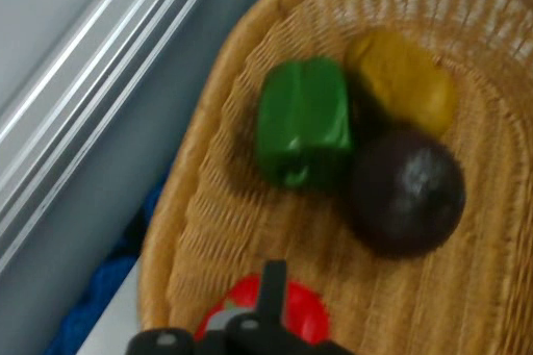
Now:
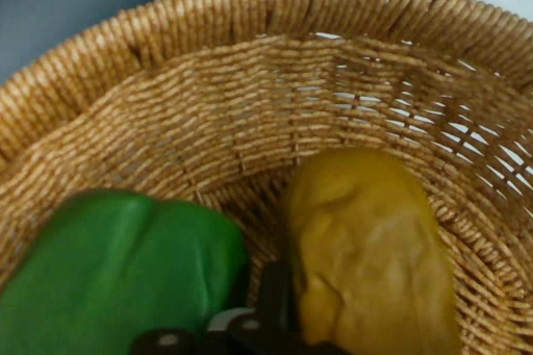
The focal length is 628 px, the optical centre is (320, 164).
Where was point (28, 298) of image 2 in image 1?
[269, 99]
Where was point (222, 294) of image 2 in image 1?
[343, 81]
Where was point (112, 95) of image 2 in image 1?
[271, 30]
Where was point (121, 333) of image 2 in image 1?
[309, 100]
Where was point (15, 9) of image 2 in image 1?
[161, 78]
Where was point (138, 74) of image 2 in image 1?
[279, 18]
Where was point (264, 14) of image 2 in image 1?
out of view
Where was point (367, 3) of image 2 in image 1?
out of view
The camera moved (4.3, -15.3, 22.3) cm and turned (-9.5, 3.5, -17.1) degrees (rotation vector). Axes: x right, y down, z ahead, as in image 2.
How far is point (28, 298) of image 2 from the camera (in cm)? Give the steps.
In image 1: (269, 99)
Lens distortion: small
With the camera's turn undone = (269, 99) rotated by (9.5, -3.5, 17.1) degrees = (266, -27)
Parallax in y = -27 - 298 = -325 px
Pixels from centre = -27 - 164 = -191 px
Depth = (focal length * move down - pixels from centre * move ahead) / parallax = (628 * (-15.3) - (-191) * 22.3) / (-325) = (-9608.4 - (-4259.3)) / (-325) = -5349.1 / (-325) = 16.5 cm
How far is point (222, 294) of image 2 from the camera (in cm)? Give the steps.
In image 1: (343, 81)
Lens distortion: small
With the camera's turn undone = (343, 81) rotated by (9.5, -3.5, 17.1) degrees = (345, -21)
Parallax in y = -21 - 294 = -315 px
Pixels from centre = -21 - 164 = -185 px
Depth = (focal length * move down - pixels from centre * move ahead) / parallax = (628 * (-15.3) - (-185) * 22.3) / (-315) = (-9608.4 - (-4125.5)) / (-315) = -5482.9 / (-315) = 17.4 cm
